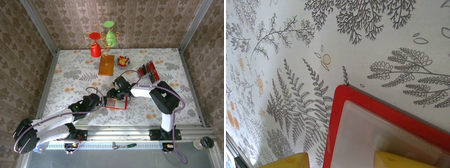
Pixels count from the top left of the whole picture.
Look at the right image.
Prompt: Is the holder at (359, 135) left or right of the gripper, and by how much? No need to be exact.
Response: 1 cm right.

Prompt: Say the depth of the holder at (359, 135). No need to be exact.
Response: About 10 cm.

